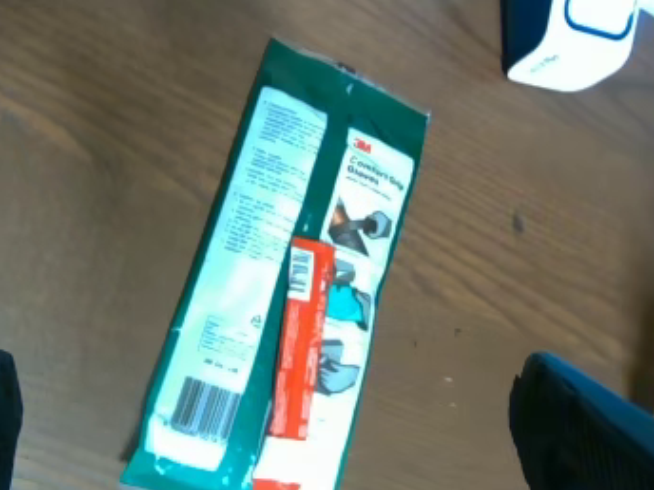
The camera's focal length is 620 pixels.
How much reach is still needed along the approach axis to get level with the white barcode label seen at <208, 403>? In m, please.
0.197 m
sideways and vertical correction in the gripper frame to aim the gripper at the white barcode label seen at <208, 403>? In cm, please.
3.2 cm to the left and 21.5 cm down
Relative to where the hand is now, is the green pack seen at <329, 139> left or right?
right
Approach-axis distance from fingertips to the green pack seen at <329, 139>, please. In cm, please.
32.9 cm
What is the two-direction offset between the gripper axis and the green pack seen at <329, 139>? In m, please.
0.047 m to the right and 0.101 m down
